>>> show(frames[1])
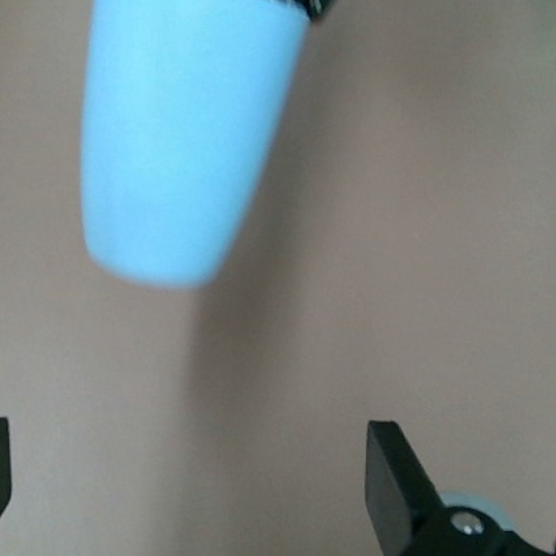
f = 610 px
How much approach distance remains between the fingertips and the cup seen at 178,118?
Something like 48 mm.
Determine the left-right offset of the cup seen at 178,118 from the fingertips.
From here, 7 mm left.
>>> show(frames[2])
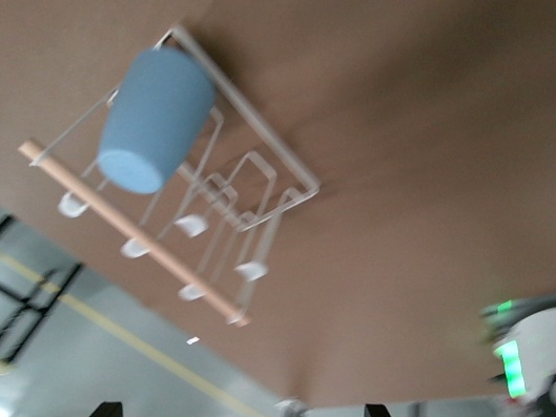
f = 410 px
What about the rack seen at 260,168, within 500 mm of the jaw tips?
Yes.
